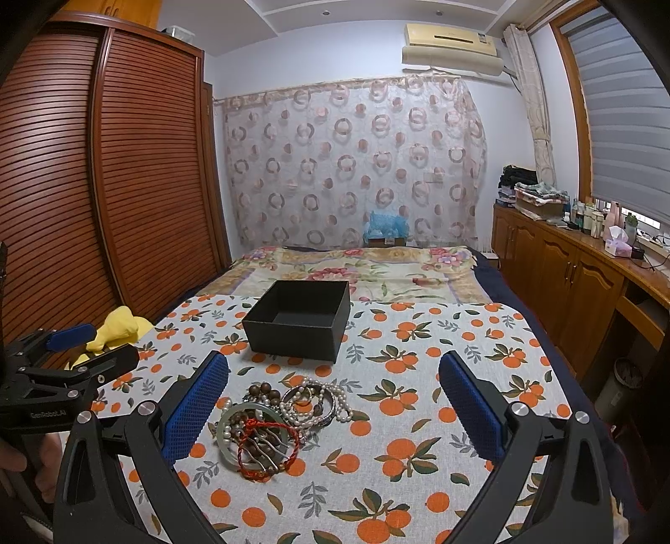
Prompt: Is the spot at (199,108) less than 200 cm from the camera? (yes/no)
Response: Yes

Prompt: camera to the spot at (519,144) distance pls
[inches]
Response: The spot at (519,144) sits about 62.0 in away.

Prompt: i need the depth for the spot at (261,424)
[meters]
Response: I'd say 0.208 m.

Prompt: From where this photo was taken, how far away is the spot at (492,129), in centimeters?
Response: Around 159.9 cm.

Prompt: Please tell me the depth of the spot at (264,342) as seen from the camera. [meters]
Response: The spot at (264,342) sits about 0.341 m away.

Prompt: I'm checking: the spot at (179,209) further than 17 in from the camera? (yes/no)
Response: Yes

